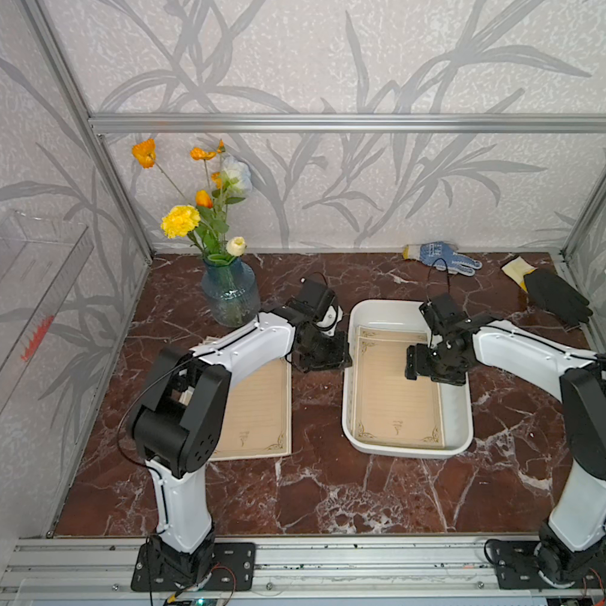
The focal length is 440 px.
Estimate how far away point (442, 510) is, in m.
0.813
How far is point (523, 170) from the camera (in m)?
1.082
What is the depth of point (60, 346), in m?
0.904
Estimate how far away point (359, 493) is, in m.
0.833
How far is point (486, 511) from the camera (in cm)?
81.3
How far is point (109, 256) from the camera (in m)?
1.096
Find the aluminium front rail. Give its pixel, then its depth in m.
(32, 568), 0.766 m
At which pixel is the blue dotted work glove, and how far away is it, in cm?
(435, 254), 120.3 cm
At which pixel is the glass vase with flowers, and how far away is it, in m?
(232, 294), 0.998 m
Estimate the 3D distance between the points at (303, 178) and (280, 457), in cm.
64.8
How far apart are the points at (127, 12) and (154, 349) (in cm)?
69.1
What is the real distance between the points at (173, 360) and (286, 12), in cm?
67.6
